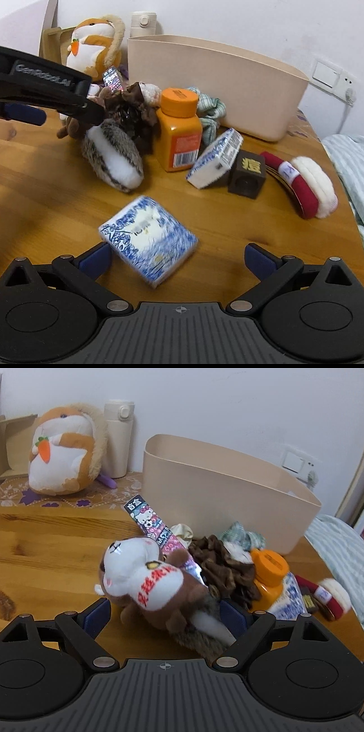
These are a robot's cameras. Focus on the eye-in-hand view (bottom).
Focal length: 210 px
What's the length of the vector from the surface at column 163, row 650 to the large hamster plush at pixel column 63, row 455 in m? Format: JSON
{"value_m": 0.315}
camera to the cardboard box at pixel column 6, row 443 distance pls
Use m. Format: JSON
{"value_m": 0.328}
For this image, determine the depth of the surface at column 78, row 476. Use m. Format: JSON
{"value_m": 0.294}
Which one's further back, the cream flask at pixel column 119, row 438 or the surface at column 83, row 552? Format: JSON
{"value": "cream flask at pixel column 119, row 438"}
